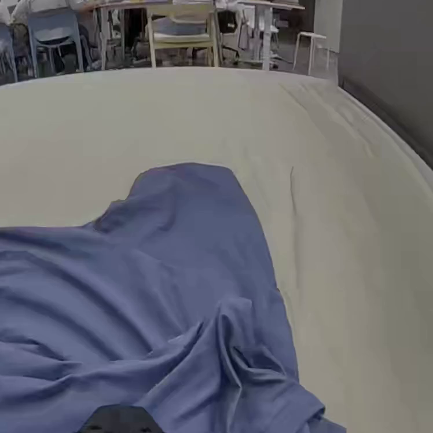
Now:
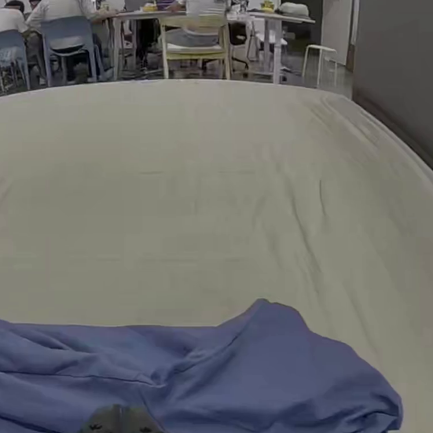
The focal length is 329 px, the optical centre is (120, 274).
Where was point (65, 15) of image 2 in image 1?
[51, 6]
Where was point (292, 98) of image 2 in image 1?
[274, 84]
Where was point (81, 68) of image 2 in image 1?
[69, 59]
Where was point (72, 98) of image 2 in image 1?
[57, 88]
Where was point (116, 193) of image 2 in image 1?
[76, 188]
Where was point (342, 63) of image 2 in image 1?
[335, 50]
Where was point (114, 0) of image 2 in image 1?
out of view
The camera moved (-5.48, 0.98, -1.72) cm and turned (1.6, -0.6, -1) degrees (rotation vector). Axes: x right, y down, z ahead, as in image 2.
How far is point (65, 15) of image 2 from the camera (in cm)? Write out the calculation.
Same point in image 1: (51, 6)
Lens distortion: too large to triangulate
Estimated depth ≈ 232.3 cm
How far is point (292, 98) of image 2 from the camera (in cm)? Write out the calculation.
Same point in image 1: (274, 84)
Lens distortion: too large to triangulate
Estimated depth ≈ 87.7 cm
